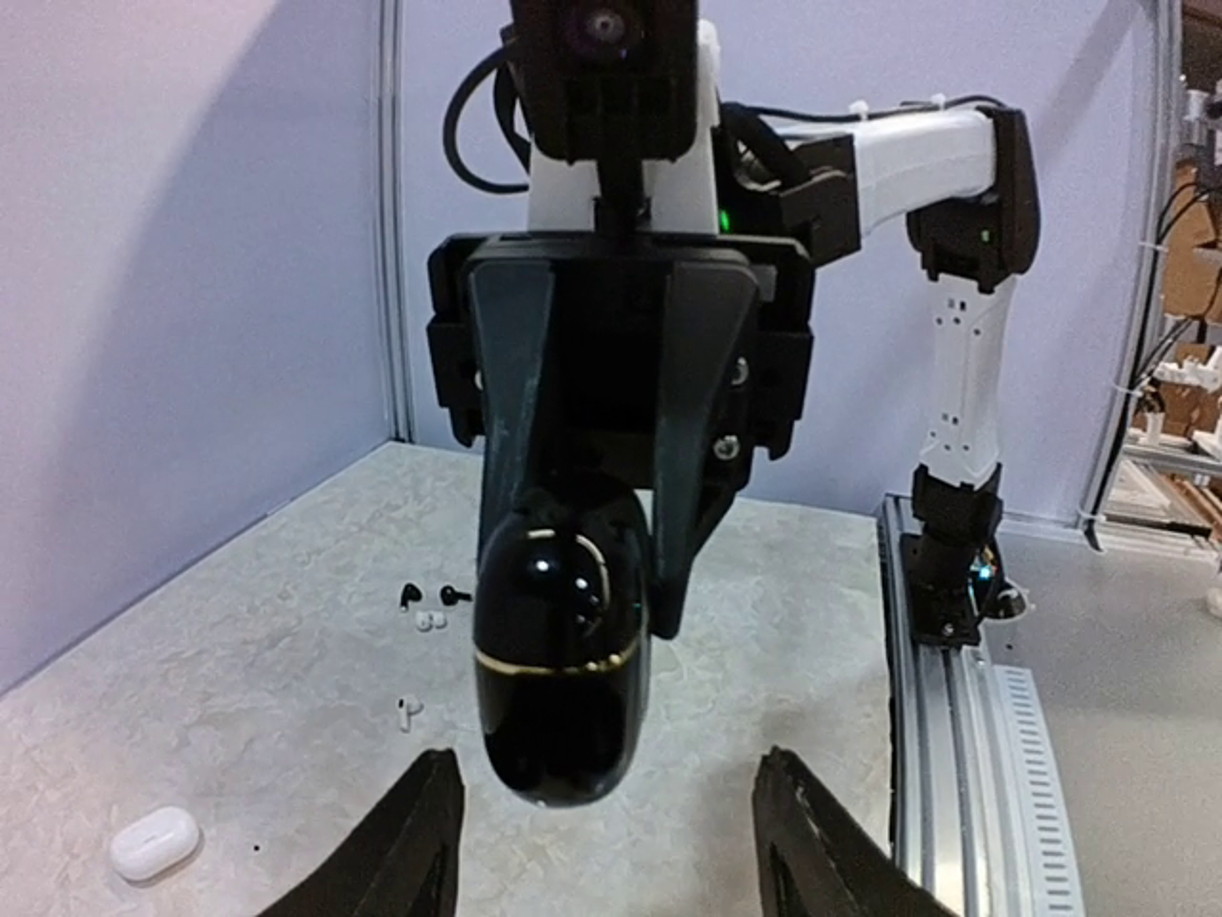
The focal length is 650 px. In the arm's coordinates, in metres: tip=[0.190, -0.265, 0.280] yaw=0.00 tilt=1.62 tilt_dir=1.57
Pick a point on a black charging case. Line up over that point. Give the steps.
Black charging case: at (558, 669)
Spot straight below the gripper: (608, 786)
Gap right in the picture ~ -0.007 m
Gap up in the picture ~ -0.009 m (measured in the arm's xy plane; from this camera angle, the point appears above the landing spot)
Picture right, in the arm's axes = (cos(yaw), sin(yaw)) = (cos(0.00), sin(0.00)) = (1.000, 0.000)
Picture up, in the arm's axes = (-sin(yaw), cos(yaw)) = (0.000, 1.000)
Move = gap right * picture right + gap up * picture up = -0.007 * (1.000, 0.000) + (-0.009) * (0.000, 1.000) = (-0.007, -0.009) m
Goal = tip + move = (0.190, -0.265) + (-0.007, -0.009) = (0.183, -0.274) m
Length of the move = sqrt((-0.007)**2 + (-0.009)**2) = 0.011 m
Lined up already (within 0.02 m)? 0.011 < 0.02, so yes
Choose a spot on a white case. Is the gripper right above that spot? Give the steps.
White case: at (153, 841)
Spot straight below the gripper: (608, 786)
Gap right in the picture ~ -0.274 m
Gap up in the picture ~ 0.105 m (measured in the arm's xy plane; from this camera angle, the point appears below the landing spot)
Picture right, in the arm's axes = (cos(yaw), sin(yaw)) = (cos(0.00), sin(0.00)) = (1.000, 0.000)
Picture up, in the arm's axes = (-sin(yaw), cos(yaw)) = (0.000, 1.000)
Move = gap right * picture right + gap up * picture up = -0.274 * (1.000, 0.000) + 0.105 * (0.000, 1.000) = (-0.274, 0.105) m
Goal = tip + move = (0.190, -0.265) + (-0.274, 0.105) = (-0.084, -0.160) m
Length of the move = sqrt((-0.274)**2 + 0.105**2) = 0.293 m
Lined up (within 0.02 m)? 0.293 >= 0.02, so no
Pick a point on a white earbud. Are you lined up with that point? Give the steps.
White earbud: at (407, 711)
Spot straight below the gripper: (608, 786)
Gap right in the picture ~ -0.144 m
Gap up in the picture ~ 0.276 m
Picture right, in the arm's axes = (cos(yaw), sin(yaw)) = (cos(0.00), sin(0.00)) = (1.000, 0.000)
Picture up, in the arm's axes = (-sin(yaw), cos(yaw)) = (0.000, 1.000)
Move = gap right * picture right + gap up * picture up = -0.144 * (1.000, 0.000) + 0.276 * (0.000, 1.000) = (-0.144, 0.276) m
Goal = tip + move = (0.190, -0.265) + (-0.144, 0.276) = (0.046, 0.011) m
Length of the move = sqrt((-0.144)**2 + 0.276**2) = 0.311 m
Lined up (within 0.02 m)? 0.311 >= 0.02, so no
